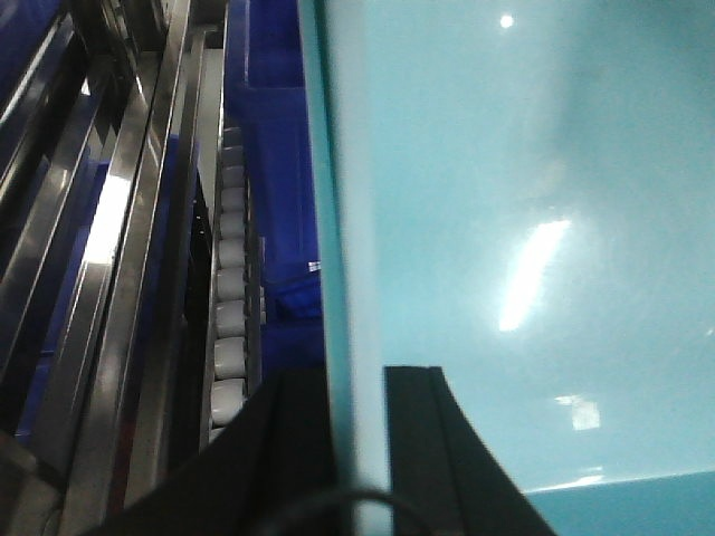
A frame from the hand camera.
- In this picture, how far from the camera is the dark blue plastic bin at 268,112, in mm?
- Looks like 447 millimeters.
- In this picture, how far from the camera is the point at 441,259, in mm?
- Looks like 206 millimeters.
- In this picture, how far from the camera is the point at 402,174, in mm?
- Looks like 198 millimeters.
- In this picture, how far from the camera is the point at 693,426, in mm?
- Looks like 219 millimeters.
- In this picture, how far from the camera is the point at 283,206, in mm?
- Looks like 514 millimeters.
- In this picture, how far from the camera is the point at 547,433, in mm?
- Looks like 223 millimeters.
